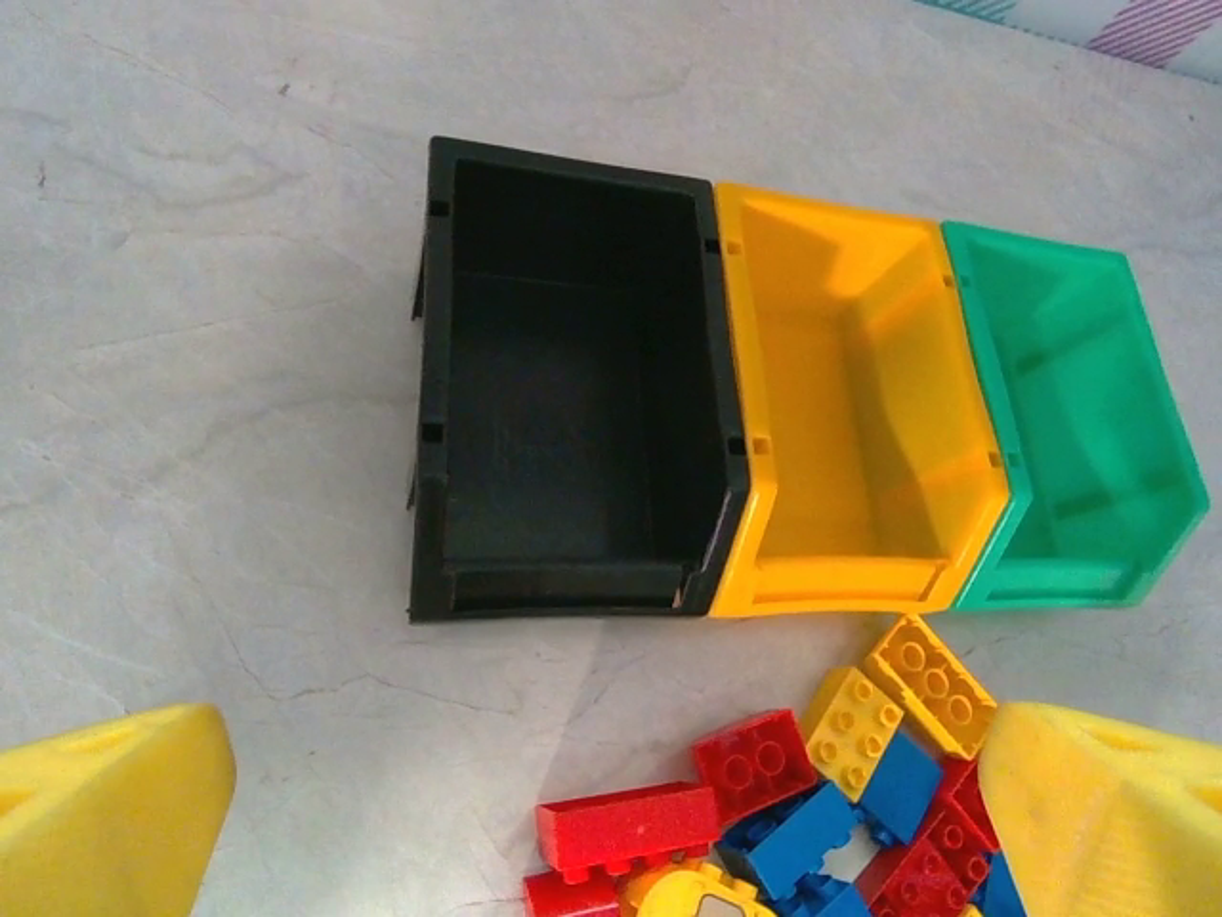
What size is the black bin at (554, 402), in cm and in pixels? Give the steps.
Physical span ≈ 18.2 cm
Opposite edges: (578, 161), (578, 612)
Span in pixels = 612 - 161 = 451 px
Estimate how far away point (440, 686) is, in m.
0.298
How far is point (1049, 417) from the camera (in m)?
0.424
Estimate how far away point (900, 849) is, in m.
0.317
